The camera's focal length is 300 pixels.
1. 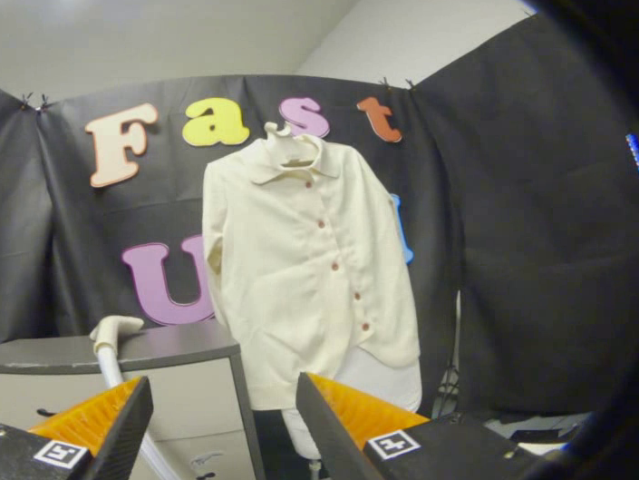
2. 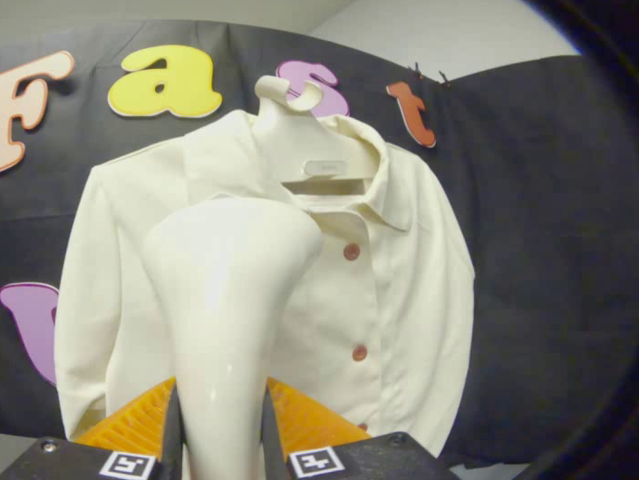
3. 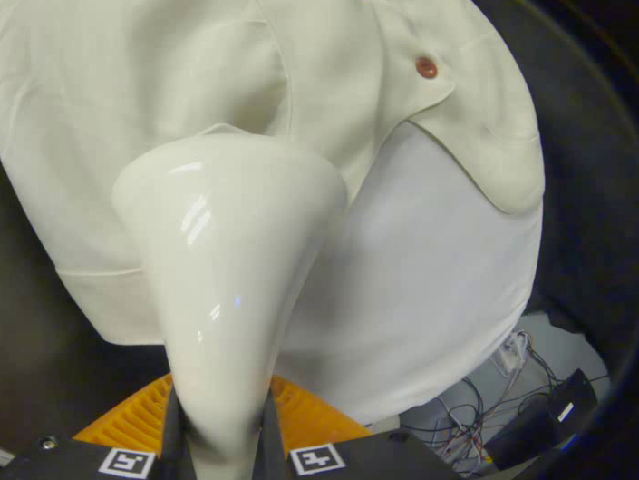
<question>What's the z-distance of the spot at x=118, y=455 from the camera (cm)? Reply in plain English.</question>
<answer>The range from the camera to the spot at x=118, y=455 is 4.5 centimetres.</answer>
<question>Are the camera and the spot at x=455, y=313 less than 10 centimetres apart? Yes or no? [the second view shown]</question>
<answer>no</answer>
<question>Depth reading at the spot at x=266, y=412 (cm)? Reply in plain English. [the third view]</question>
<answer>The camera sees the spot at x=266, y=412 at a depth of 9.7 centimetres.</answer>
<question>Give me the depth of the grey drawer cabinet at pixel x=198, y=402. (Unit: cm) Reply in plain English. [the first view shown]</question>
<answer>The distance from the camera to the grey drawer cabinet at pixel x=198, y=402 comes out to 30.6 centimetres.</answer>
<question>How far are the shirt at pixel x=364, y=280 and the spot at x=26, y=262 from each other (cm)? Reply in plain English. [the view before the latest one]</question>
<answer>A string stretched from the shirt at pixel x=364, y=280 to the spot at x=26, y=262 would measure 53.7 centimetres.</answer>
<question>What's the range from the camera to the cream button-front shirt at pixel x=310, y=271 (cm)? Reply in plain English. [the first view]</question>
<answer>Seen from the camera, the cream button-front shirt at pixel x=310, y=271 lies at a depth of 54.3 centimetres.</answer>
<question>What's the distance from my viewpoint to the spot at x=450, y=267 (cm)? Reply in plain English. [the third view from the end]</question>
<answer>In camera coordinates, the spot at x=450, y=267 has a depth of 117.7 centimetres.</answer>
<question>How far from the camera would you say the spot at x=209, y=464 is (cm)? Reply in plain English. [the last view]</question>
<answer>The spot at x=209, y=464 appears at a camera distance of 8.3 centimetres.</answer>
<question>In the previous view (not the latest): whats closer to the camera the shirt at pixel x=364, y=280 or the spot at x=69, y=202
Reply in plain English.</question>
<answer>Of the shirt at pixel x=364, y=280 and the spot at x=69, y=202, nearest the camera position is the shirt at pixel x=364, y=280.</answer>
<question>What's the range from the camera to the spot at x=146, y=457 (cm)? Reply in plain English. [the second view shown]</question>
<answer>From the lens, the spot at x=146, y=457 is about 5.0 centimetres away.</answer>
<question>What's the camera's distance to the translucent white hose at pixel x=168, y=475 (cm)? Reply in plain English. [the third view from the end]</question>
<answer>The translucent white hose at pixel x=168, y=475 is at a depth of 19.6 centimetres.</answer>
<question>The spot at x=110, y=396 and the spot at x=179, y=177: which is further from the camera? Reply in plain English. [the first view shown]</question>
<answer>Between the spot at x=110, y=396 and the spot at x=179, y=177, the one lying at greater depth is the spot at x=179, y=177.</answer>
